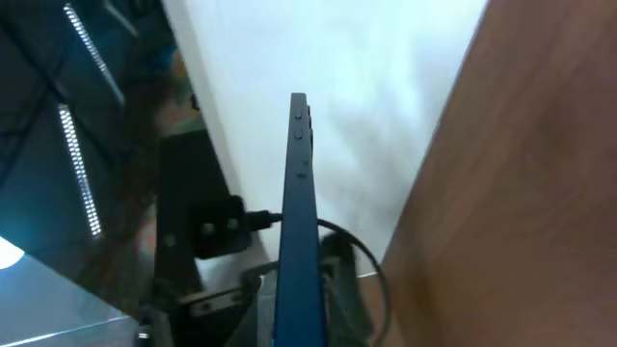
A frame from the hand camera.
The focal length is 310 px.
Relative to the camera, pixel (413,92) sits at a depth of 49.8 cm.
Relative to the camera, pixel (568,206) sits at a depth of 34.9 cm.
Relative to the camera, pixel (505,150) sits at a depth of 42.6 cm.
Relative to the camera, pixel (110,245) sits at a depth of 239.7 cm.
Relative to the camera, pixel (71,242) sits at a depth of 233.5 cm.
